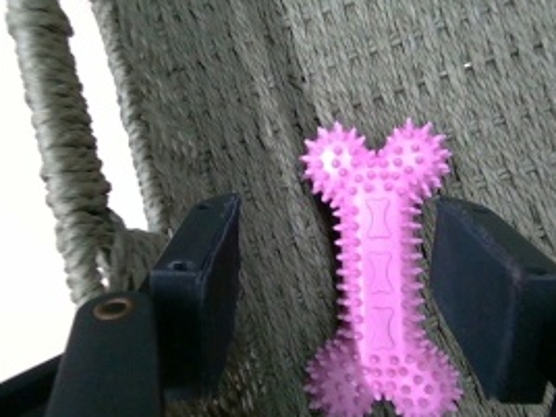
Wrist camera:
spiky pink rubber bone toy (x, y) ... x=378, y=274
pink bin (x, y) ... Can't see any pink bin.
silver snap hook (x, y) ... Silver snap hook not found.
